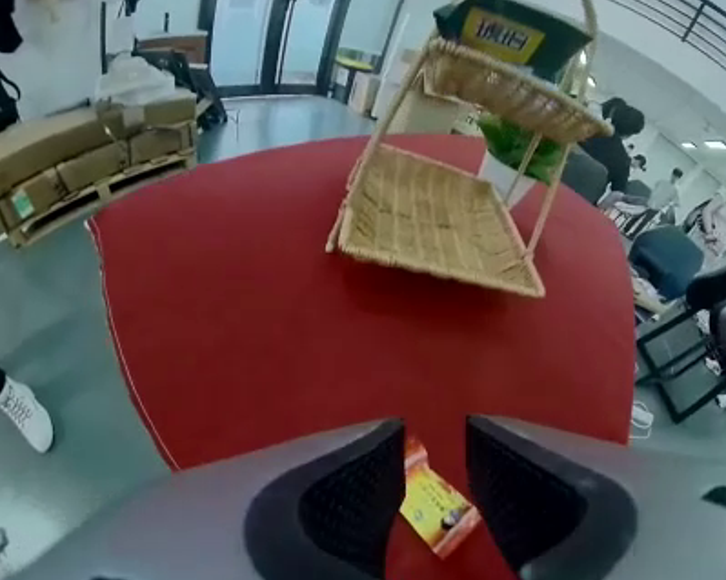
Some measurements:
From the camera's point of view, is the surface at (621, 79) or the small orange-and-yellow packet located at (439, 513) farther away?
The surface at (621, 79)
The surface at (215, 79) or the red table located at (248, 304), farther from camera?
The surface at (215, 79)
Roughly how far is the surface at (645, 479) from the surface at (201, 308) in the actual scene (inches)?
11.4 inches
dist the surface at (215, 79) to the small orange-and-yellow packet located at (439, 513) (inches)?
142.5 inches
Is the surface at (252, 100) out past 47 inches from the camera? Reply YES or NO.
YES
